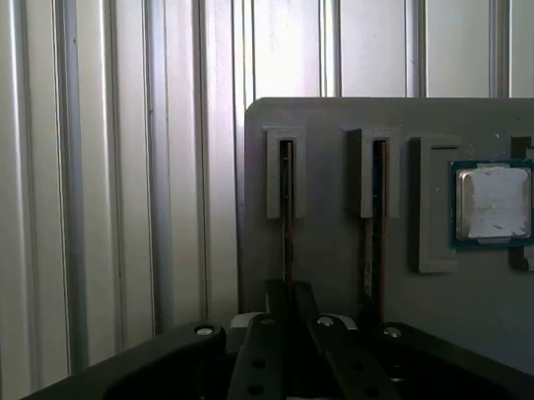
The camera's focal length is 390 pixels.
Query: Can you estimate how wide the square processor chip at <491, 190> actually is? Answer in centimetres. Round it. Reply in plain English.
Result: The span of the square processor chip at <491, 190> from edge to edge is 3 cm.
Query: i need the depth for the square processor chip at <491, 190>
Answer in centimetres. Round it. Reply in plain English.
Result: The distance from the camera to the square processor chip at <491, 190> comes out to 16 cm.
